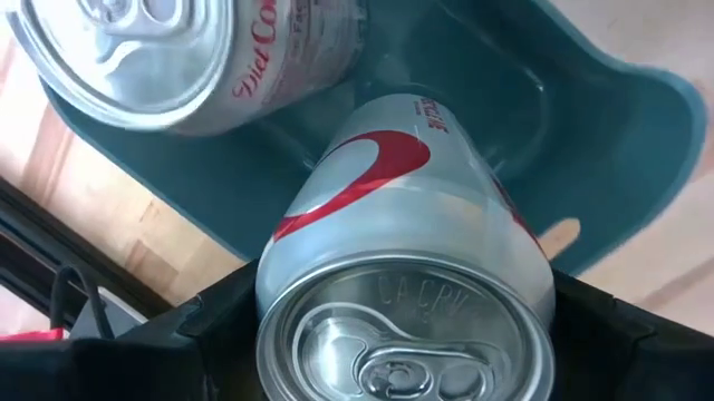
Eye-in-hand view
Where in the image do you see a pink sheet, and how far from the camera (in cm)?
I'd need a view that shows the pink sheet, and this one doesn't.
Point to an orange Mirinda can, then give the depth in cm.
I can't spot any orange Mirinda can.
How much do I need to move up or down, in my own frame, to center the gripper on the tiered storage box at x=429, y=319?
I don't see any tiered storage box in this image.
